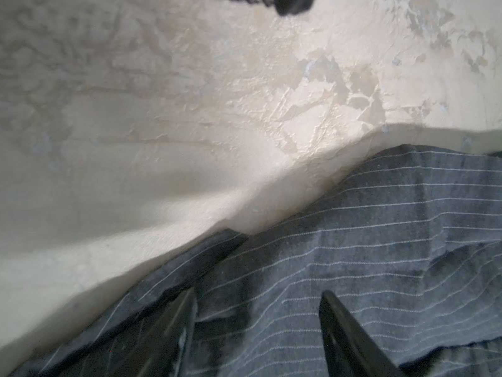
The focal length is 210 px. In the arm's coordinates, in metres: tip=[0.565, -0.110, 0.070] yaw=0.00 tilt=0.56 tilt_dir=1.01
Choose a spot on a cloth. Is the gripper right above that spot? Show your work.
Cloth: at (435, 241)
Where the gripper would land: (239, 276)
Offset right in the image ≈ 0.156 m
Offset up in the image ≈ 0.007 m
Image right, in the arm's axes = (cos(yaw), sin(yaw)) = (cos(0.00), sin(0.00)) = (1.000, 0.000)
Image up, in the arm's axes = (-sin(yaw), cos(yaw)) = (0.000, 1.000)
Move = offset right × image right + offset up × image up = 0.156 × (1.000, 0.000) + 0.007 × (0.000, 1.000) = (0.156, 0.007) m
Goal = tip + move = (0.565, -0.110) + (0.156, 0.007) = (0.721, -0.103) m
Length of the move = √(0.156² + 0.007²) = 0.156 m
Lined up (within 0.02 m)? 0.156 ≥ 0.02, so no
